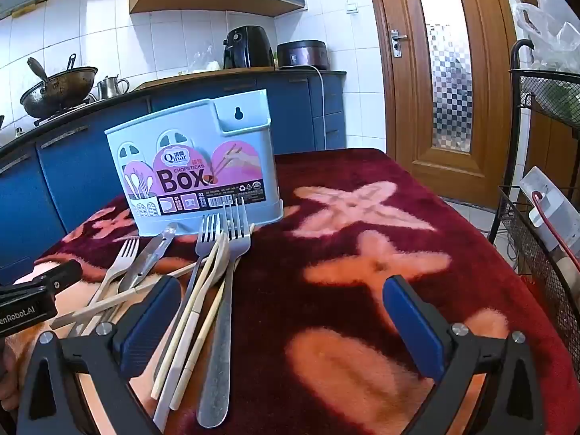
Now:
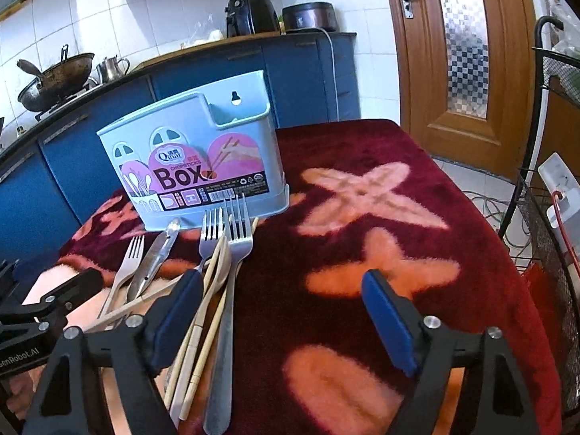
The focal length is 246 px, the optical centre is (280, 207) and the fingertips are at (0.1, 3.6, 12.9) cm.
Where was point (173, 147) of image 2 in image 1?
[180, 149]
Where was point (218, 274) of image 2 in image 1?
[216, 267]
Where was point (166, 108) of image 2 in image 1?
[176, 112]
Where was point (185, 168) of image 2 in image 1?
[188, 171]
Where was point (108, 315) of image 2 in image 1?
[99, 303]
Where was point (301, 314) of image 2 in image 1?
[301, 302]
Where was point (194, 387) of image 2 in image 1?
[188, 374]
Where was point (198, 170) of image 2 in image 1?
[200, 174]
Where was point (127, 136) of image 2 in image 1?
[135, 136]
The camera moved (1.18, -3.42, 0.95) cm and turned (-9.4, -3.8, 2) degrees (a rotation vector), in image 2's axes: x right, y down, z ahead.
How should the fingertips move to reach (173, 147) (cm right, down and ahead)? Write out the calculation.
Match in image 1: (180, 149)
Lens distortion: small
Without the rotation = (180, 149) rotated by (9.4, 3.8, -2) degrees = (191, 110)
Shift in y = 110 - 147 = -37 px
Pixels from centre = 110 - 207 = -97 px
Depth = (focal length * move down - pixels from centre * move ahead) / shift = (246 * (-3.42) - (-97) * 0.95) / (-37) = (-841.32 - (-92.15)) / (-37) = -749.17 / (-37) = 20.2 cm
Right of the camera: about -9.7 cm
Down from the camera: about -5.4 cm
From the fingertips = (right, down, depth) - fingertips = (-9.7, -5.4, 20.2) - (0.1, 3.6, 12.9) = (-9.8, -9.0, 7.3) cm
Is that point where the fingertips would close? no
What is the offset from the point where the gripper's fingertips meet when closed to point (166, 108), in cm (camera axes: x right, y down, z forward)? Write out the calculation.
Match in image 1: (176, 112)
Lens distortion: large, but it mostly cancels out here
Without the rotation = (176, 112) rotated by (9.4, 3.8, -2) degrees = (183, 69)
Shift in y = 69 - 108 = -39 px
Pixels from centre = 69 - 207 = -138 px
Depth = (focal length * move down - pixels from centre * move ahead) / shift = (246 * (-3.42) - (-138) * 0.95) / (-39) = (-841.32 - (-131.1)) / (-39) = -710.22 / (-39) = 18.2 cm
Right of the camera: about -9.8 cm
Down from the camera: about -8.5 cm
From the fingertips = (right, down, depth) - fingertips = (-9.8, -8.5, 18.2) - (0.1, 3.6, 12.9) = (-9.9, -12.1, 5.3) cm
Is that point where the fingertips would close? no
